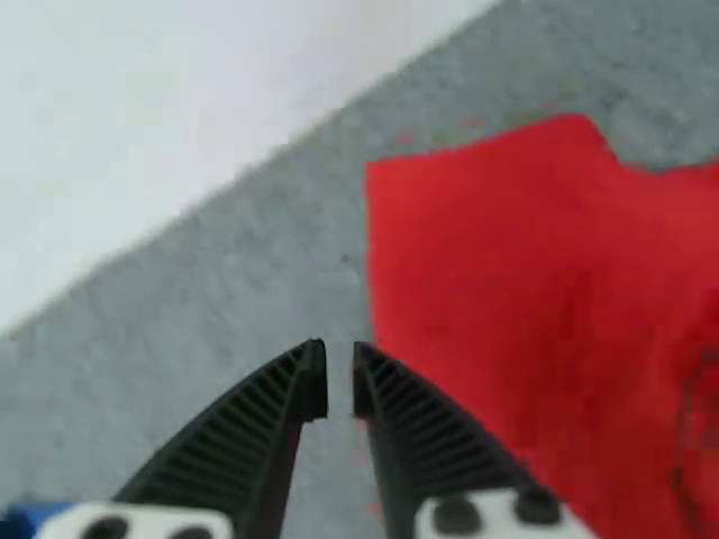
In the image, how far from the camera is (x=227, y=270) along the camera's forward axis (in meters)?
0.281

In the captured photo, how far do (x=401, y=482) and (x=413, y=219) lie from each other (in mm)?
177

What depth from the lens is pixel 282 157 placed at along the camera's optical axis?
0.297 meters

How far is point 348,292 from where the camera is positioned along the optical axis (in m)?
0.249

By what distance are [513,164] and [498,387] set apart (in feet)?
0.343

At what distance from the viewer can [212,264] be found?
0.286 meters

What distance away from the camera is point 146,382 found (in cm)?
27.2

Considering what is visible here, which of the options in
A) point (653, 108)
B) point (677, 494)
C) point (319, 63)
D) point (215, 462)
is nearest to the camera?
point (215, 462)

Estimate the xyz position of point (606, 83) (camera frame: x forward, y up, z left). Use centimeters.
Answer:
(23.8, 8.8, -11.6)

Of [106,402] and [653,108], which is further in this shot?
[106,402]

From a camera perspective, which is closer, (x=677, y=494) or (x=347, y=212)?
(x=677, y=494)

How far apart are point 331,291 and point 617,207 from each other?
133 millimetres

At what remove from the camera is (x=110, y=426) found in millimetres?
270

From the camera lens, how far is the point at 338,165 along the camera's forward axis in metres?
0.279

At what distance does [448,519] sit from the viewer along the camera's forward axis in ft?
0.237

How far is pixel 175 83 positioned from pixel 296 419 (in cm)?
20.2

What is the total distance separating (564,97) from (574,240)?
3.00 inches

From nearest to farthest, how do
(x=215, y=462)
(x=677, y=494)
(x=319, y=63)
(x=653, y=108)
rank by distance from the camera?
(x=215, y=462) → (x=677, y=494) → (x=653, y=108) → (x=319, y=63)

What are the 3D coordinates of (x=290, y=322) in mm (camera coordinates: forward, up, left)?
(255, -26, 34)

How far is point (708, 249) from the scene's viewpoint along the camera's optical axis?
0.193m

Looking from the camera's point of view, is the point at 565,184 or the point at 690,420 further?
the point at 565,184

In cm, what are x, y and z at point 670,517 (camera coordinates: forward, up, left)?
(17.0, -8.3, -10.5)

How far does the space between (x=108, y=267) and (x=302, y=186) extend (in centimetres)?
13.4
